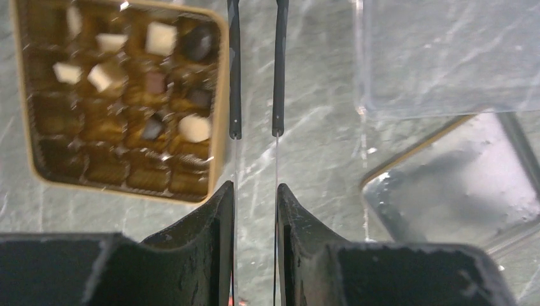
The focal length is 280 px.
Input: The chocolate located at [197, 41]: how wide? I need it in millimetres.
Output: 32 millimetres
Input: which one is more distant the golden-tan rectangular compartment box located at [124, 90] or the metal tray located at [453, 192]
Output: The metal tray
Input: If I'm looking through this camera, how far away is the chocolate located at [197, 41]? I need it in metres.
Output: 0.252 metres
